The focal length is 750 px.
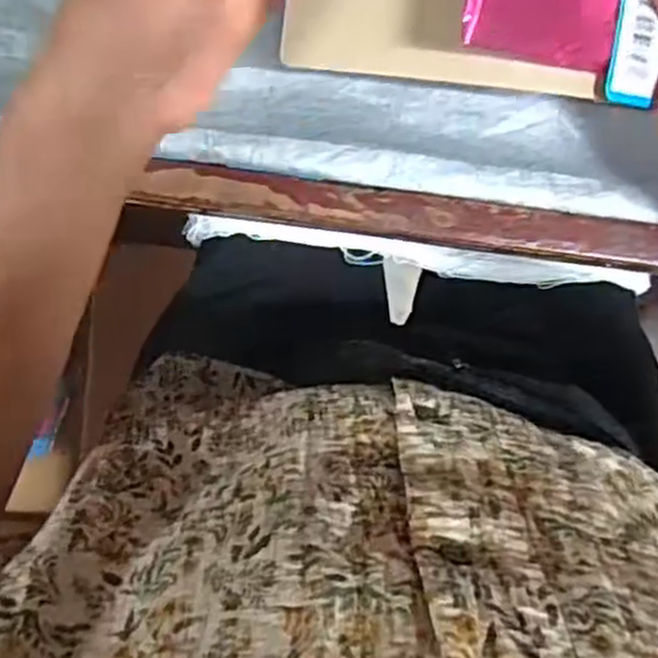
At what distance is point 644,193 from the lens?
36.6 cm

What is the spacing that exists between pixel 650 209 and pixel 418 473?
0.166 m

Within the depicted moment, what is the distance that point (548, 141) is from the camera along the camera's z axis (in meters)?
0.373

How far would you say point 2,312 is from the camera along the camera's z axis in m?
0.269

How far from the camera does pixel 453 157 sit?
0.365m

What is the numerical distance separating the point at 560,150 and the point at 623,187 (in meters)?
0.034

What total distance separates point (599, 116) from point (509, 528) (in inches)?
8.06

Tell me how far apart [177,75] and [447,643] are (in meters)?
0.209

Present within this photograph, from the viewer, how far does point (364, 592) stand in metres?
0.252

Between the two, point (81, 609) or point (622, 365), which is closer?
point (81, 609)

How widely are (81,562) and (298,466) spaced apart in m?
0.091

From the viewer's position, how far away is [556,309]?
0.561 m

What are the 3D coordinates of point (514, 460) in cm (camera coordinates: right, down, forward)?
(8.0, 5.6, 34.8)

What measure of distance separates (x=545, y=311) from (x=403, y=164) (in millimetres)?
238

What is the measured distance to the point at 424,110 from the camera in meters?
0.373

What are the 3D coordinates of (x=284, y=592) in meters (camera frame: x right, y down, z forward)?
(-0.015, 0.081, 0.246)

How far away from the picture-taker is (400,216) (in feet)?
1.190

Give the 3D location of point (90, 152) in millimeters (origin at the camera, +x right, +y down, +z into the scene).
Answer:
(-88, -65, 263)

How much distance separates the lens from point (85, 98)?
0.249 m
